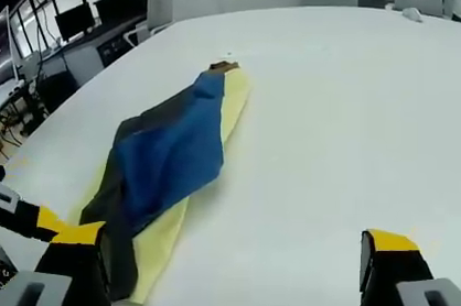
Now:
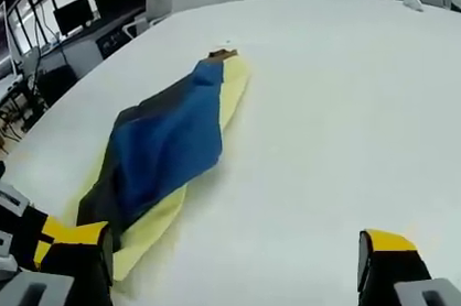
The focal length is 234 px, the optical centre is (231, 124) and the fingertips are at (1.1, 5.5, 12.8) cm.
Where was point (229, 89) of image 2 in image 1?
[230, 102]
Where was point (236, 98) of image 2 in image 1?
[237, 111]
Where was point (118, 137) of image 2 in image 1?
[121, 149]
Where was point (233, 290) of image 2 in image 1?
[235, 298]
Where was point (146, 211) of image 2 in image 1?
[149, 224]
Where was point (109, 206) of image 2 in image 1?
[113, 218]
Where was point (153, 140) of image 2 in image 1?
[156, 153]
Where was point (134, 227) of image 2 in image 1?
[138, 240]
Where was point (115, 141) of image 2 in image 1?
[117, 153]
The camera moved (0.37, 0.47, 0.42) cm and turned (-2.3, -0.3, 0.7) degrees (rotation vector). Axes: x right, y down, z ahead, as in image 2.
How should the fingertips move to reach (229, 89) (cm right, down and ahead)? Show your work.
Match in image 1: (230, 102)
Lens distortion: small
Without the rotation = (230, 102) rotated by (2.3, 0.3, -0.7) degrees = (231, 92)
Disparity in y = 92 - 89 = 3 px, too small to triangulate
Estimated depth: about 34.4 cm
Right of the camera = (x - centre x) * depth / focal length = (229 - 231) * 34.4 / 234 = -0.3 cm
Down from the camera = (y - centre y) * depth / focal length = (89 - 124) * 34.4 / 234 = -5.1 cm
Offset = (right, down, depth) - fingertips = (-0.3, -5.1, 34.4) - (1.1, 5.5, 12.8) = (-1.4, -10.6, 21.6) cm
Between the fingers? no
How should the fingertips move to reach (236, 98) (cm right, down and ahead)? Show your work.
Match in image 1: (237, 111)
Lens distortion: small
Without the rotation = (237, 111) rotated by (2.3, 0.3, -0.7) degrees = (238, 101)
Disparity in y = 101 - 98 = 3 px, too small to triangulate
Estimated depth: about 32.7 cm
Right of the camera = (x - centre x) * depth / focal length = (236 - 231) * 32.7 / 234 = 0.7 cm
Down from the camera = (y - centre y) * depth / focal length = (98 - 124) * 32.7 / 234 = -3.6 cm
Offset = (right, down, depth) - fingertips = (0.7, -3.6, 32.7) - (1.1, 5.5, 12.8) = (-0.4, -9.1, 19.9) cm
Between the fingers? no
